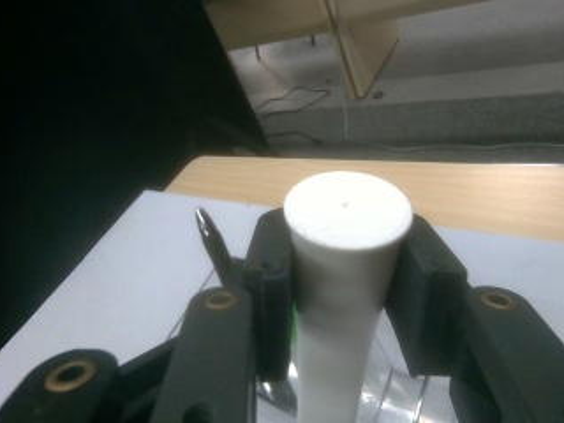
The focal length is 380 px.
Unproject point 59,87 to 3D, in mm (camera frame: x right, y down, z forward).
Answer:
(-559, -312, 989)

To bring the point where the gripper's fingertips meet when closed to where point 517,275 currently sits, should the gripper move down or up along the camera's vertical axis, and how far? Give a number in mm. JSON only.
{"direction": "down", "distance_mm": 36}

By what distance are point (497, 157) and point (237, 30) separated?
132.9 cm

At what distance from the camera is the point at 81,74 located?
1034 millimetres

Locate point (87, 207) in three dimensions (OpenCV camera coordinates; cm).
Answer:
(-51.3, -1.2, 103.8)

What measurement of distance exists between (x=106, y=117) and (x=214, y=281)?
0.889 meters

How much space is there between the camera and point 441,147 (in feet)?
4.513

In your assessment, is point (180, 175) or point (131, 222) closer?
point (131, 222)

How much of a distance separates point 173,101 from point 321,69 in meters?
1.165

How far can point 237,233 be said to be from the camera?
1.338ft

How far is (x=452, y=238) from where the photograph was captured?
0.295 meters

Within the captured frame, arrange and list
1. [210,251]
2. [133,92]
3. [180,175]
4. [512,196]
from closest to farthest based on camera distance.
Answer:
[210,251]
[512,196]
[180,175]
[133,92]

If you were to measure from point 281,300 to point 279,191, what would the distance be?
391mm

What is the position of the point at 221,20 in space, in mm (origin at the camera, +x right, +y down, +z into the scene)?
(-291, -922, 1859)

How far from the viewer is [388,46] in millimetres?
1959

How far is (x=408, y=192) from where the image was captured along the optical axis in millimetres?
377

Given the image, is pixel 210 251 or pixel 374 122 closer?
pixel 210 251

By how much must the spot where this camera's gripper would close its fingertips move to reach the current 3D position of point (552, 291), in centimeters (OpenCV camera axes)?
(16.1, 4.4, 12.6)

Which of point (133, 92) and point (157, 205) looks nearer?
point (157, 205)

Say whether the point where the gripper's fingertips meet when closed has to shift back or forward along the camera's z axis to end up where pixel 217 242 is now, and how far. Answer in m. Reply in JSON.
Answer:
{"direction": "forward", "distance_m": 0.106}

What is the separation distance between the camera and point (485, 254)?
0.274 m

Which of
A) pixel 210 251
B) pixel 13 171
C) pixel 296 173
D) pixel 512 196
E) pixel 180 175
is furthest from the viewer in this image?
pixel 13 171

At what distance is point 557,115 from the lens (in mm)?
1246

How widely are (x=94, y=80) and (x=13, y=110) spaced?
0.725 feet

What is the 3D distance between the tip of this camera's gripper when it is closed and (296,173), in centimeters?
36.7

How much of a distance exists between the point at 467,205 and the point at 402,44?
1944mm

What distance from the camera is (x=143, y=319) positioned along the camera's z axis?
1.229 feet
